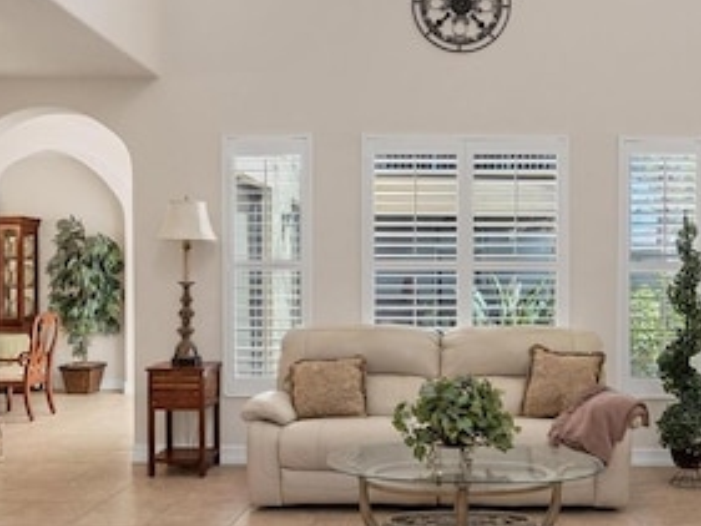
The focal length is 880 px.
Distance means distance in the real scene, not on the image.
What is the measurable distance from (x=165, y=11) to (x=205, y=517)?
3518 mm

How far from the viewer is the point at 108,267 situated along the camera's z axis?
34.8ft

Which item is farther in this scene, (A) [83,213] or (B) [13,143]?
(A) [83,213]

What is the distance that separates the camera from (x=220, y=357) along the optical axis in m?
6.31

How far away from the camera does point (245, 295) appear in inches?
249

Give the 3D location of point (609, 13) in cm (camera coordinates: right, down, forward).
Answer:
(184, -176, 603)

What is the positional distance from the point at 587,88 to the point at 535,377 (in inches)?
83.8

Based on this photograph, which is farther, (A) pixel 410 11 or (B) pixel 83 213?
(B) pixel 83 213

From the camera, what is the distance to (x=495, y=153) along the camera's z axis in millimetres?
6116

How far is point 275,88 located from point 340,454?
2.98 metres

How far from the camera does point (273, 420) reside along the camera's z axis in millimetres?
5121

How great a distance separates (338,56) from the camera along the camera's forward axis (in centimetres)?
626

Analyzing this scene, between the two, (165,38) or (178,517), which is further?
(165,38)

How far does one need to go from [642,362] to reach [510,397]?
1.17 metres

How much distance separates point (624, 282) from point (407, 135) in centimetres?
185

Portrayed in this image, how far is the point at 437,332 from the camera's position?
591cm

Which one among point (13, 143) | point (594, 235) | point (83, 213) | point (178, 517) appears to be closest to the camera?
point (178, 517)

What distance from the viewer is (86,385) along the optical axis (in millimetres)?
10345

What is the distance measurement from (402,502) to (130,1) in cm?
357

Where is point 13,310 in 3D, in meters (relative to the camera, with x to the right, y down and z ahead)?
(-3.78, 0.54, 10.45)

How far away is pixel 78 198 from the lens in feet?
35.6

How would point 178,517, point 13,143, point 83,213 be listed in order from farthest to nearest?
1. point 83,213
2. point 13,143
3. point 178,517

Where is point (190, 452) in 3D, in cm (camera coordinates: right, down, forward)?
(-106, 129, 610)
